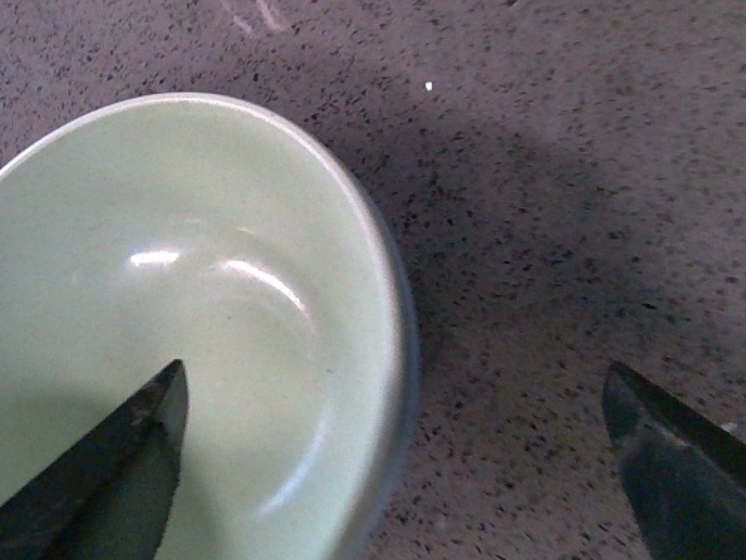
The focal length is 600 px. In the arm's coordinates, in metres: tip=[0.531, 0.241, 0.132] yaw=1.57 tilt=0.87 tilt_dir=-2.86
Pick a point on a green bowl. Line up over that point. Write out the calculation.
Green bowl: at (180, 225)
Spot straight below the gripper: (402, 384)
Gap right in the image ~ -0.079 m
Gap up in the image ~ 0.053 m
Image right, in the arm's axes = (cos(yaw), sin(yaw)) = (cos(1.57), sin(1.57)) = (0.001, 1.000)
Image up, in the arm's axes = (-sin(yaw), cos(yaw)) = (-1.000, 0.001)
Move = gap right * image right + gap up * image up = -0.079 * (0.001, 1.000) + 0.053 * (-1.000, 0.001) = (-0.053, -0.079) m
Goal = tip + move = (0.531, 0.241) + (-0.053, -0.079) = (0.478, 0.162) m
Distance to move = sqrt((-0.053)**2 + (-0.079)**2) = 0.095 m
Already lined up (within 0.02 m)? 0.095 >= 0.02, so no
